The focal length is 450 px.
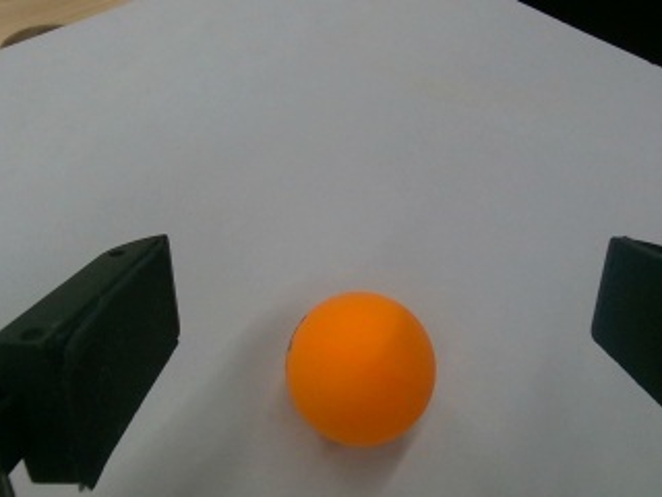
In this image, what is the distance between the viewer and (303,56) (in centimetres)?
23.5

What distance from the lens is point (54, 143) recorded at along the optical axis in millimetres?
178

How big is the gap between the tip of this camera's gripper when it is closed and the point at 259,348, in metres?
0.054

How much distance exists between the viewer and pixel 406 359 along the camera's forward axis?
0.361 feet

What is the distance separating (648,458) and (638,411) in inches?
0.59

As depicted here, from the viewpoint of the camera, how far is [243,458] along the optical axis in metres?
0.123

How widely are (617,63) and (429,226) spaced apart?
20.0 centimetres

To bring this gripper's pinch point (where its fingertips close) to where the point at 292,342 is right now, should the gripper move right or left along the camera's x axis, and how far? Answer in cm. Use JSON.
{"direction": "left", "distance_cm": 2.1}

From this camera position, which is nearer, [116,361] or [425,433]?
[116,361]

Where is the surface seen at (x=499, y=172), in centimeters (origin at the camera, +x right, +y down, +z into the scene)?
(7.8, -3.5, 20.5)

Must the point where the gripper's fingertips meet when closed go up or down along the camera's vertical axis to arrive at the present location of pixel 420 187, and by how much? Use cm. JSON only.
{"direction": "up", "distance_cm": 2.8}

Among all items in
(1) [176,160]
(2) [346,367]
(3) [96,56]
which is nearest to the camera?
(2) [346,367]

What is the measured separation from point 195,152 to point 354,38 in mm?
124

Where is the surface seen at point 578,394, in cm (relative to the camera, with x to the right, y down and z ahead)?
(8.3, 4.9, 14.8)

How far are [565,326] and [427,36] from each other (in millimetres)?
186

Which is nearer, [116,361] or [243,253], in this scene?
[116,361]

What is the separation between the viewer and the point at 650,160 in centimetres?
22.6

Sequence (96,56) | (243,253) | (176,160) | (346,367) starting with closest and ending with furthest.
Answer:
1. (346,367)
2. (243,253)
3. (176,160)
4. (96,56)

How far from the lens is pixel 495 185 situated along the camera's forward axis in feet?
0.656

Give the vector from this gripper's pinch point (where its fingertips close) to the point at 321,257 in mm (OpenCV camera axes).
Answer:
(-15, 1, 54)

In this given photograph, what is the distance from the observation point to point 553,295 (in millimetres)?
170

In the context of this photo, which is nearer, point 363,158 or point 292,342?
point 292,342

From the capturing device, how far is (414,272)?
6.59 inches

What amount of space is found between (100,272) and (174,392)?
65mm

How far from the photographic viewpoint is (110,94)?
0.650ft

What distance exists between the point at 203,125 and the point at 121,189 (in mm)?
47

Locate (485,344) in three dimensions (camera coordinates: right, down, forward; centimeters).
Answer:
(5.3, 3.3, 15.4)
